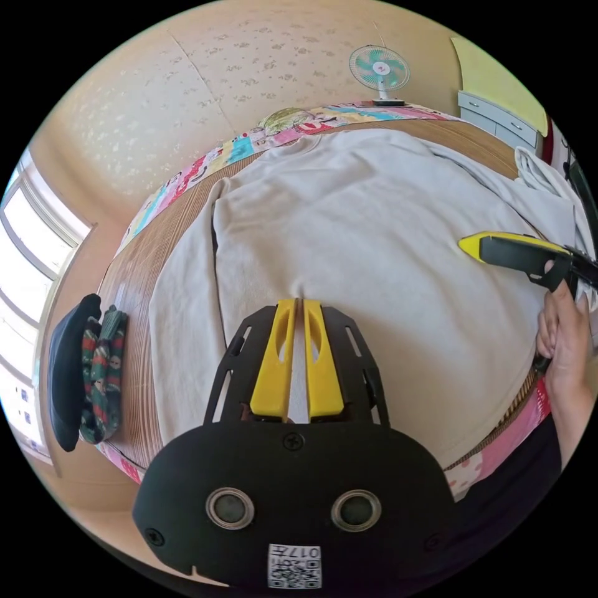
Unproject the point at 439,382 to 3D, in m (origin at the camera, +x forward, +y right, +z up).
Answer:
(0.105, 0.108, -0.060)

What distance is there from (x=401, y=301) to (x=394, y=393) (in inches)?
3.07

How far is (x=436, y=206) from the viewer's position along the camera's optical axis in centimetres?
17.0

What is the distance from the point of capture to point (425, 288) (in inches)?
5.42

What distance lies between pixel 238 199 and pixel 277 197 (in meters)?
0.072

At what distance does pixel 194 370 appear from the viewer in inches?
6.56

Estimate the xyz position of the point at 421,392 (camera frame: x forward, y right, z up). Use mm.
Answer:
(107, 92, -67)

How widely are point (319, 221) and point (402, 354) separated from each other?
178mm

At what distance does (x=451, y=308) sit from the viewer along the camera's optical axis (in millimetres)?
123

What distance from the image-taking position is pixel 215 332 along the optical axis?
0.178 meters

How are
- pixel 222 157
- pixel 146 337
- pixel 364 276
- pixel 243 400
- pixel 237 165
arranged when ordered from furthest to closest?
pixel 222 157, pixel 237 165, pixel 146 337, pixel 364 276, pixel 243 400

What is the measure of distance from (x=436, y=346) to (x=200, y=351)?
0.231 meters

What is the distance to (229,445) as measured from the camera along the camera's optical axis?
0.043 m

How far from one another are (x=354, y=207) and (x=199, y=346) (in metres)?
0.257

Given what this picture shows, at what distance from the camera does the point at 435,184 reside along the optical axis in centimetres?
18.0

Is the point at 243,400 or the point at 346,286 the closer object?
the point at 243,400

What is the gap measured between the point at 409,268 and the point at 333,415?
151 millimetres

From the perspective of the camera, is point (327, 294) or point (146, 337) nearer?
point (327, 294)

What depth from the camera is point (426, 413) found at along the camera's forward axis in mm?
99

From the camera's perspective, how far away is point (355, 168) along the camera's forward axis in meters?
0.238

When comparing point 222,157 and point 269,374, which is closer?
point 269,374

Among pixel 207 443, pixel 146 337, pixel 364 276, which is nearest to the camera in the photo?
pixel 207 443

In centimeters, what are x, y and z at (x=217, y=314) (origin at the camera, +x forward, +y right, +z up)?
(18.9, -9.8, -1.0)
